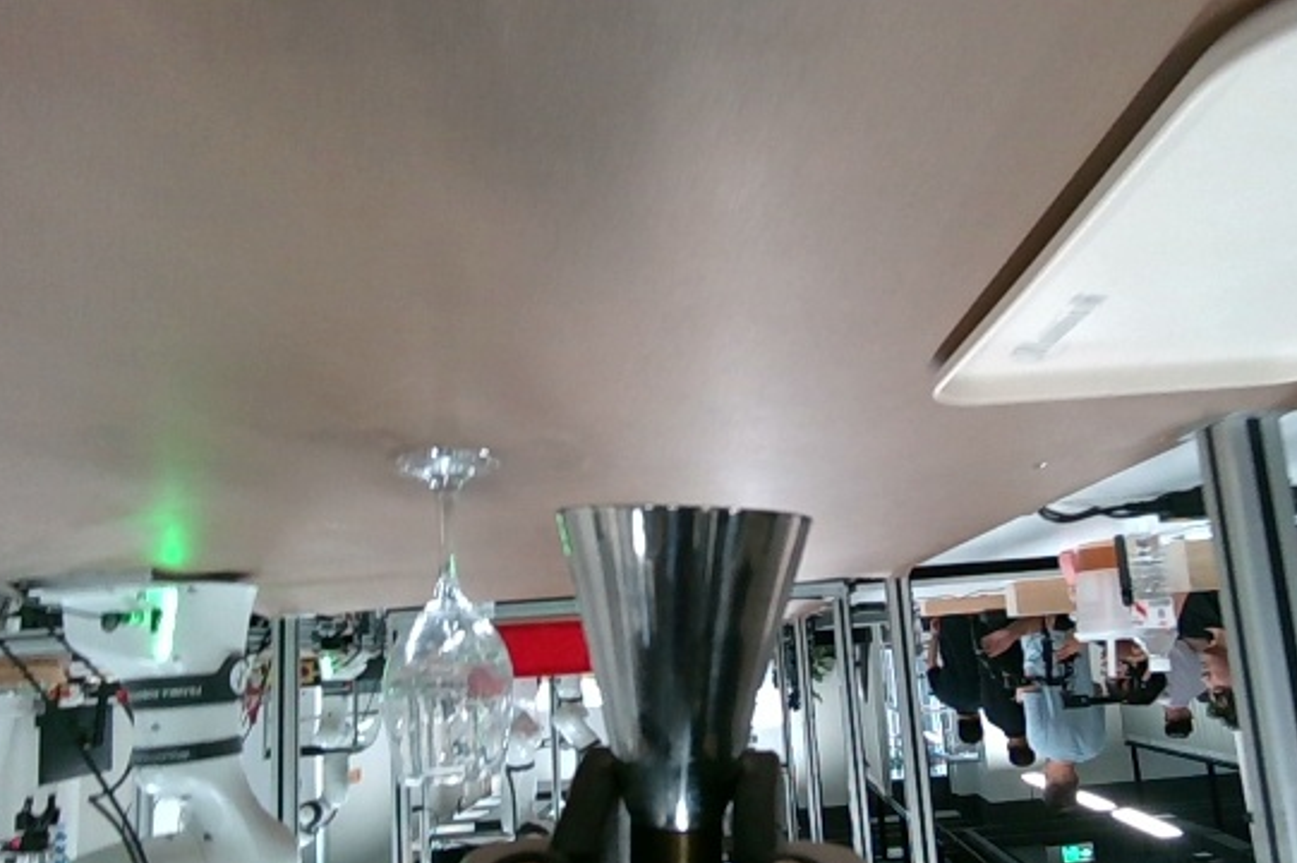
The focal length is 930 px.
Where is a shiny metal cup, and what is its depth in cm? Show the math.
Position in the image: (684, 586)
Endpoints: (684, 509), (684, 830)
Size in the image = 830 - 509 = 321 px
True size ≈ 4.9 cm
Depth = focal length × true size / size in the image = 930 × 4.9 / 321 = 14.2 cm
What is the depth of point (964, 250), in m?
0.328
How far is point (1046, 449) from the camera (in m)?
0.702
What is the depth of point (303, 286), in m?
0.316
